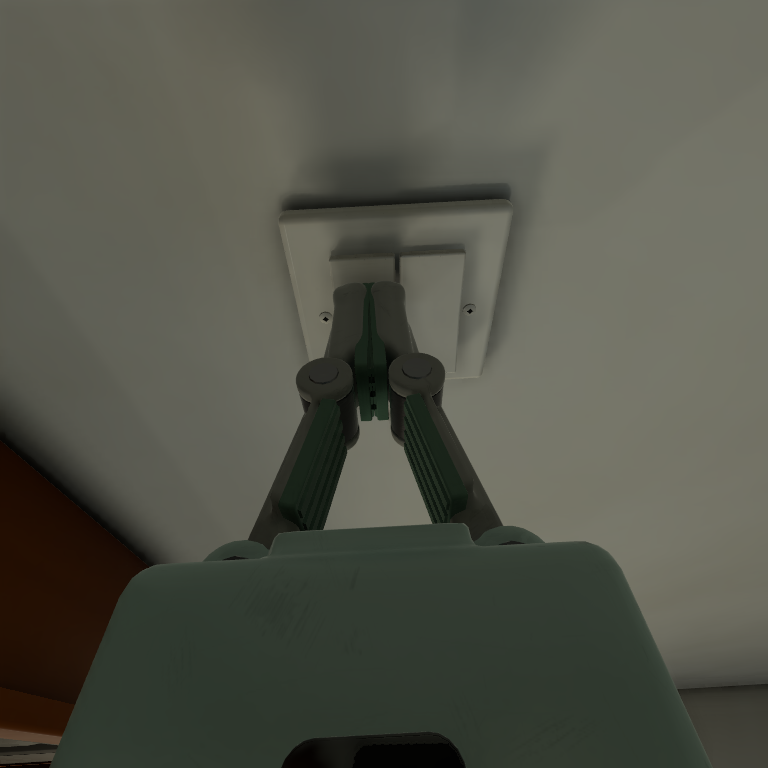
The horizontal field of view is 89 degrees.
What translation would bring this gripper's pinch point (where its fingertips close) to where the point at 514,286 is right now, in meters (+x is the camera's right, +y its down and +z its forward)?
(0.062, -0.025, 0.036)

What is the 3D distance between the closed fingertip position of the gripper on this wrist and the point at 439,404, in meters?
0.042

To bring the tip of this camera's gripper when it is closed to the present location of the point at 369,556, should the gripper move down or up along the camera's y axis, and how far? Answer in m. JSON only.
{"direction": "down", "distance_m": 0.042}

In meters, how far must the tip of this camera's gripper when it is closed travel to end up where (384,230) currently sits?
0.040

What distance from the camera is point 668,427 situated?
0.813ft

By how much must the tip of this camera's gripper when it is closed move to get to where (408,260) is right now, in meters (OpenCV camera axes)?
(0.014, -0.029, 0.012)

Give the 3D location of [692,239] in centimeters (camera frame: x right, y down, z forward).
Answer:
(12.7, -5.9, 16.0)

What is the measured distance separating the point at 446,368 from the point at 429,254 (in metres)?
0.054

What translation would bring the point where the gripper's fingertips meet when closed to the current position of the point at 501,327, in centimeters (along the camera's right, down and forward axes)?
(6.1, -0.9, 5.2)

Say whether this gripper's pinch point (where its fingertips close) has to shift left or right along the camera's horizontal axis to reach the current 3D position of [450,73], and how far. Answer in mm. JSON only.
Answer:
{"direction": "right", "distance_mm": 25}

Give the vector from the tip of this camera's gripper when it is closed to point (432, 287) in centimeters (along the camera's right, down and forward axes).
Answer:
(2.4, -2.1, 1.9)

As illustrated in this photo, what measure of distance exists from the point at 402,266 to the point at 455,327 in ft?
0.119

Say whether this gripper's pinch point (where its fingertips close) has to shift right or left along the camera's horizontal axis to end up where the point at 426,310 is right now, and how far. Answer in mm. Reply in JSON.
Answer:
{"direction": "right", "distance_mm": 22}

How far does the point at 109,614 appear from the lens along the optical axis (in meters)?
0.298

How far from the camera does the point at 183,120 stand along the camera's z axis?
0.124 metres

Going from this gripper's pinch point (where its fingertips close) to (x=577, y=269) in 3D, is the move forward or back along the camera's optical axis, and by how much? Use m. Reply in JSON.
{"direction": "forward", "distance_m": 0.032}

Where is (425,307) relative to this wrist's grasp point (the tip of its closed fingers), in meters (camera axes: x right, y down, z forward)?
(0.022, -0.014, 0.025)

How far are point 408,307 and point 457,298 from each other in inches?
0.79

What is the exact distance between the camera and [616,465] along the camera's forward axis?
276mm

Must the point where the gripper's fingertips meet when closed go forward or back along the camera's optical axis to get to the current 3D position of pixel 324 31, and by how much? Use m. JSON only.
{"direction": "back", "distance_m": 0.024}
